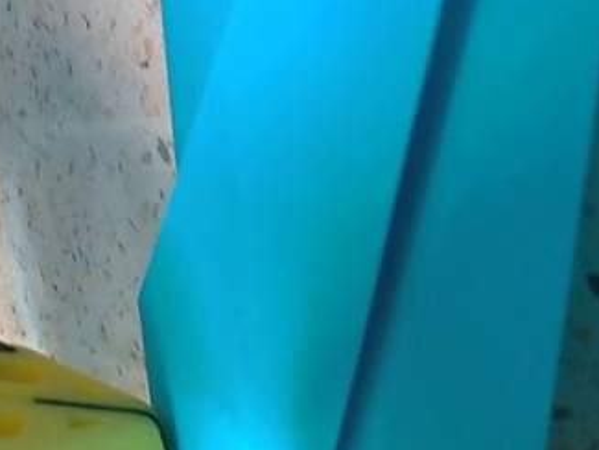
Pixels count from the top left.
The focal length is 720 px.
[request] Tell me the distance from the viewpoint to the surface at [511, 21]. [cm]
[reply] 6.5cm or so.
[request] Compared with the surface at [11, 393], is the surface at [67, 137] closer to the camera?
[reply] No.
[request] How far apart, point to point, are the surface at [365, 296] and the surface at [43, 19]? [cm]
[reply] It's about 11.4cm.
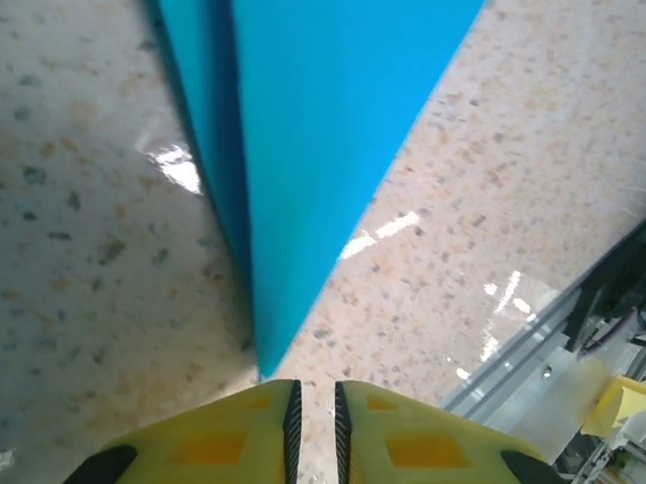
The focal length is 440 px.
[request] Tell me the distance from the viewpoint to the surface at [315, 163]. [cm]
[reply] 8.4cm or so.
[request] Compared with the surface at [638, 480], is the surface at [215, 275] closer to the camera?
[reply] Yes.
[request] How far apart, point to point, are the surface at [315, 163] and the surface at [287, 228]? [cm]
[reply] It's about 1.4cm.
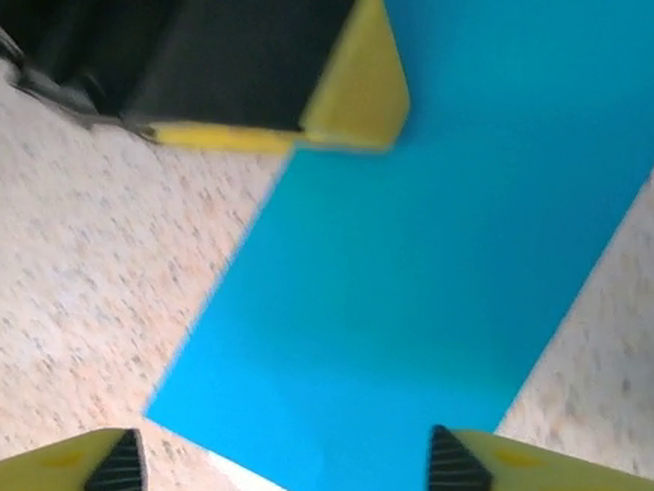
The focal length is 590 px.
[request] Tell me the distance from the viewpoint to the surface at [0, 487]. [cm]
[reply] 6.7cm or so.
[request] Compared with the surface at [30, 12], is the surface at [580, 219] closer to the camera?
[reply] No.
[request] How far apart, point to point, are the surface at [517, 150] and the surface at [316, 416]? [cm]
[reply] It's about 9.6cm.
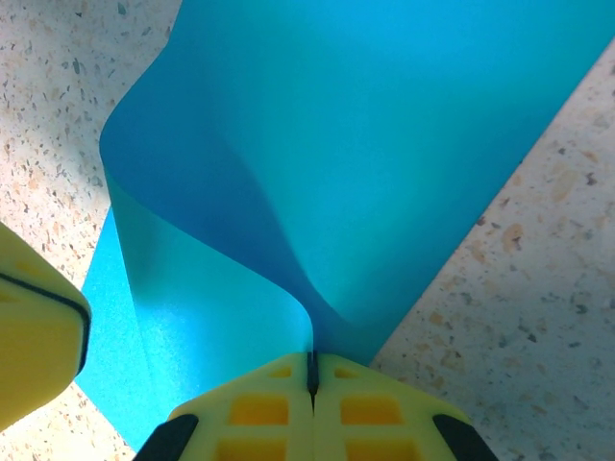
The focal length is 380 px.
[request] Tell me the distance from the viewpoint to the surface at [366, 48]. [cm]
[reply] 8.2cm or so.
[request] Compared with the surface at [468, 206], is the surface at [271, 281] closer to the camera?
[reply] No.
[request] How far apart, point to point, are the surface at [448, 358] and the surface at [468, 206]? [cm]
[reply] It's about 3.4cm.
